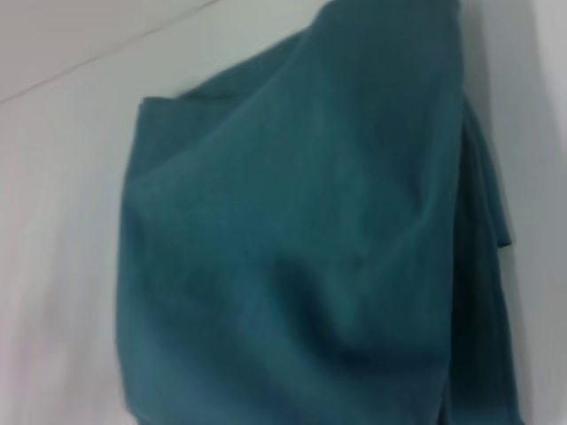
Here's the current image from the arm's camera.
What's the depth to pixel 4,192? 58.7 centimeters
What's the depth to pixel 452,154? 26.4 centimeters
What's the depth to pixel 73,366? 44.1 centimeters
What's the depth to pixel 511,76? 26.8 centimeters
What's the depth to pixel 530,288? 24.2 centimeters
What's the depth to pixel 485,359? 24.6 centimeters
